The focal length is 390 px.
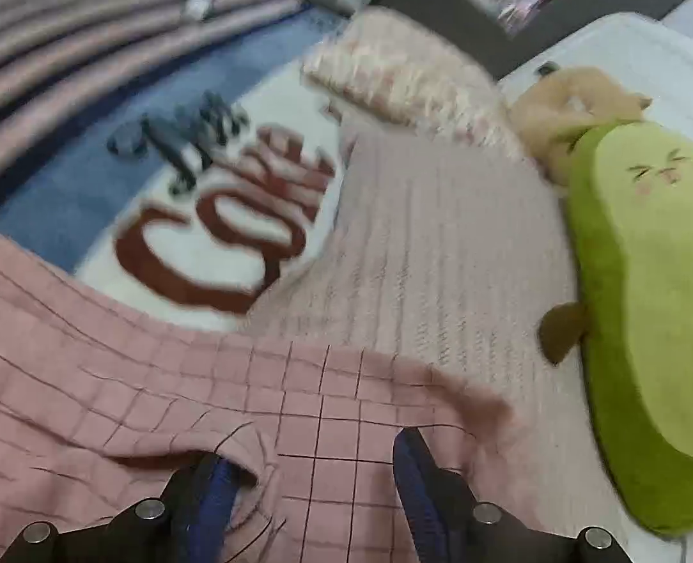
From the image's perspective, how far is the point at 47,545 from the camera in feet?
0.159

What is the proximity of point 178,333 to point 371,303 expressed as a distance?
0.313 feet

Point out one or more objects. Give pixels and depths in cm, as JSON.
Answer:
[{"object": "pants", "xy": [80, 388], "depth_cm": 12.8}]

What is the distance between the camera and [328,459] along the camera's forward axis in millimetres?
134

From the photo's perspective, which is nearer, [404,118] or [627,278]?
[627,278]

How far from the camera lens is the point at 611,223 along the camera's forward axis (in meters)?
0.258

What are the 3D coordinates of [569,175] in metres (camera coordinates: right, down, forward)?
(0.211, -0.106, 0.321)

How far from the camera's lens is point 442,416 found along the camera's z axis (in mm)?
144

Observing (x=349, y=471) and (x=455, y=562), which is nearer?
(x=455, y=562)

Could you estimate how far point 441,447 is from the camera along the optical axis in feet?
0.449

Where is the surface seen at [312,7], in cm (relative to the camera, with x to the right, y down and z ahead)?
(-6.2, -66.0, 77.1)

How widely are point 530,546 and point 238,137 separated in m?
0.331

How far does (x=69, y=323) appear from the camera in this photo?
0.488 ft

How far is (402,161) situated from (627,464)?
0.279m

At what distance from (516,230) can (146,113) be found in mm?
304

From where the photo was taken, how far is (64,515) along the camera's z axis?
88 mm

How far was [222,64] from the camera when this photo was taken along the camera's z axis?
1.239ft

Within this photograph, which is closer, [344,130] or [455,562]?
[455,562]
